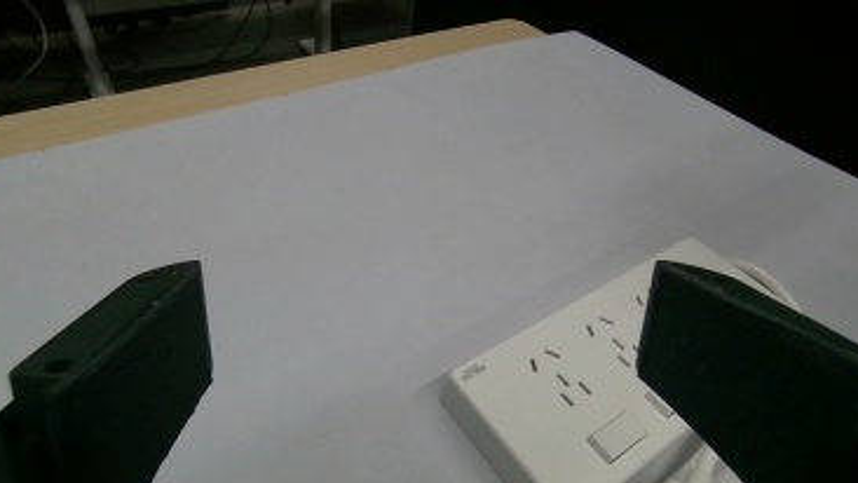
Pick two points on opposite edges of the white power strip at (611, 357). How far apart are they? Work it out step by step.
True size ~ 8.6 cm
Opposite edges: (572, 306), (675, 442)
Size in the image = sqrt((675 - 572)**2 + (442 - 306)**2) = 171 px
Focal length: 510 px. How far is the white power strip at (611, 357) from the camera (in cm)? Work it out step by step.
Distance from the camera = focal length * true size / size in the image = 510 * 8.6 / 171 = 25.6 cm
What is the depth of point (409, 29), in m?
2.045
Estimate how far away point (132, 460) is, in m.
0.071
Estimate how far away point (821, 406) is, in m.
0.065
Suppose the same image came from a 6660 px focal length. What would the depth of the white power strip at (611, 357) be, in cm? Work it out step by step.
Distance from the camera = focal length * true size / size in the image = 6660 * 8.6 / 171 = 334.9 cm
